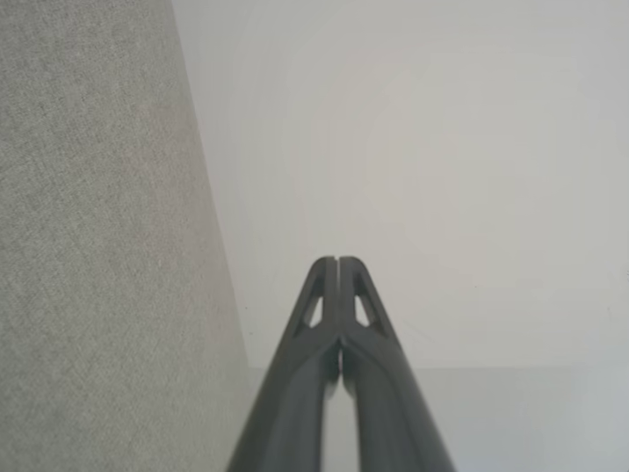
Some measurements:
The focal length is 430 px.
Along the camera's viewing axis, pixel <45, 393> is 0.206 m out.
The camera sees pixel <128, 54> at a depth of 0.268 m.
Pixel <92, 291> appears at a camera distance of 0.236 m.
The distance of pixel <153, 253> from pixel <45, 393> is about 0.115 m.
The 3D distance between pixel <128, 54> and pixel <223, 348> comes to 0.327 m.
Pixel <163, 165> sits 0.322 m from the camera.
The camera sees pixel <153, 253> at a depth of 0.304 m.
